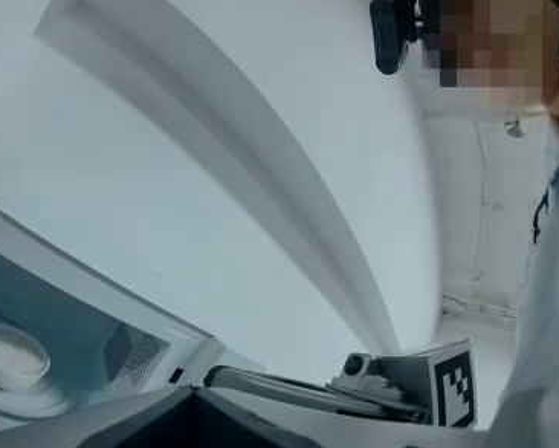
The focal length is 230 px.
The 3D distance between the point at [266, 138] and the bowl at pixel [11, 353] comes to 66.8 centimetres.
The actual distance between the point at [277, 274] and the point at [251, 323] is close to 18.1 centimetres.
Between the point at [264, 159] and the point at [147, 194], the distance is 35.8 centimetres.
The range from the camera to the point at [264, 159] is 68.5 centimetres.
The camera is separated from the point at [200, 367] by 22.2 centimetres.
